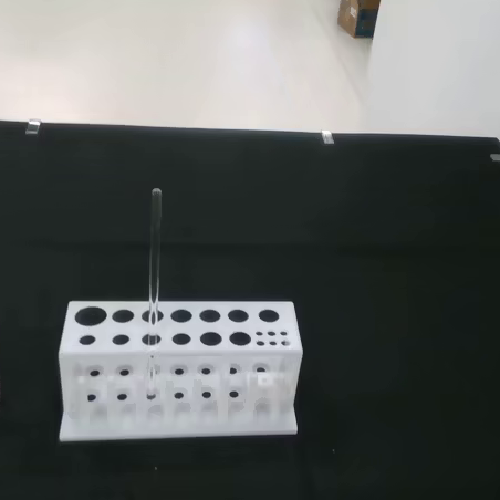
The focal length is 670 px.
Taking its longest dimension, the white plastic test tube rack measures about 227mm.
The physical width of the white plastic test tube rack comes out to 131mm.
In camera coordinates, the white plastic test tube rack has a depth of 648mm.
